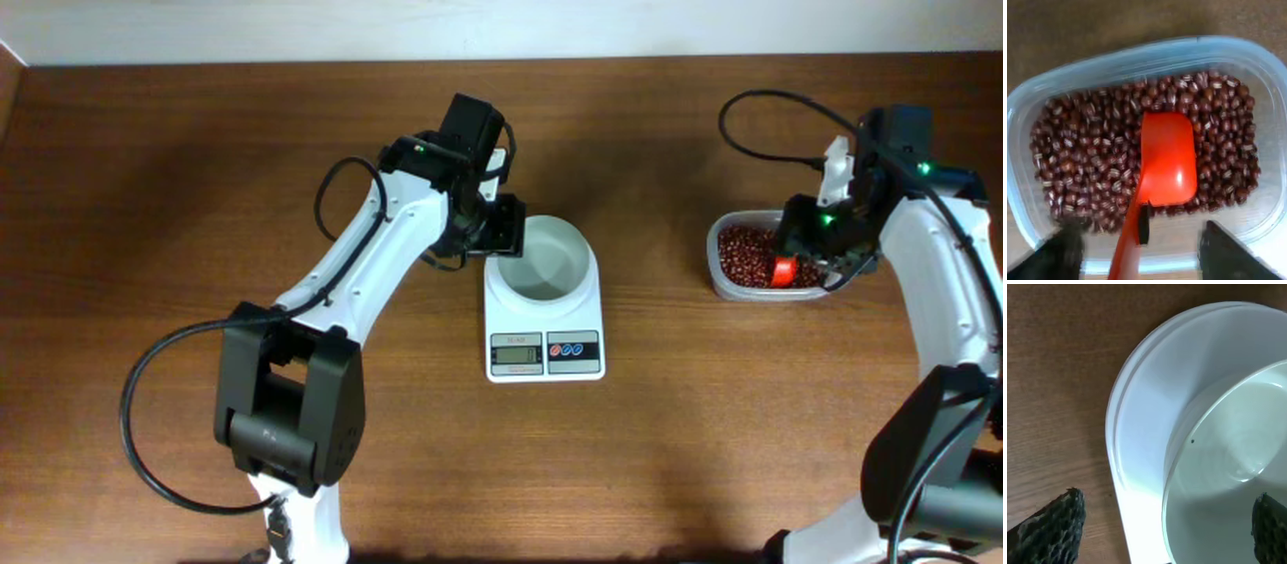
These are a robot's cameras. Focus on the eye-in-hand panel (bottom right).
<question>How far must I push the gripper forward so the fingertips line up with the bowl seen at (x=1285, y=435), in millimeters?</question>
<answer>69 millimeters</answer>
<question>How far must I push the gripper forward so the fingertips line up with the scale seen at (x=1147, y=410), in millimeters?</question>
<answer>56 millimeters</answer>
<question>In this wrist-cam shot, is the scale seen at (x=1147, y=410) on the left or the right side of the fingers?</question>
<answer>left</answer>
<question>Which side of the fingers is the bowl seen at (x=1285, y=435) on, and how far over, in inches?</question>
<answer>2.6 inches right</answer>
